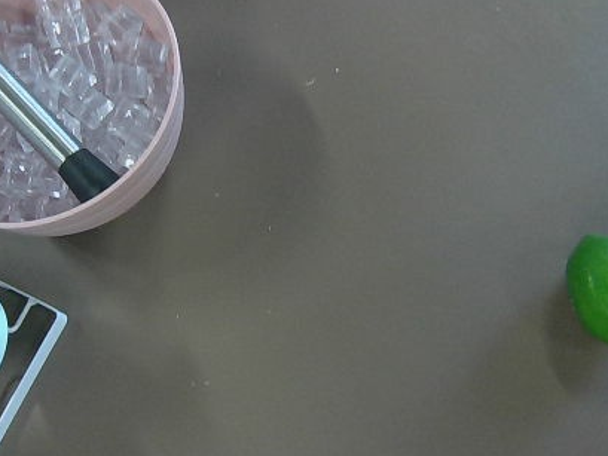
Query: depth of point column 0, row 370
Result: It's 19.2 inches away.
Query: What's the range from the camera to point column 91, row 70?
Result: It's about 19.4 inches away.
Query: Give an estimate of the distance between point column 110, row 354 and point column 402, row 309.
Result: Roughly 8.2 inches in a straight line.
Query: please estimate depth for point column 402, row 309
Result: Roughly 18.6 inches.
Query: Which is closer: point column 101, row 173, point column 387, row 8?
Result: It looks like point column 101, row 173 is nearer.
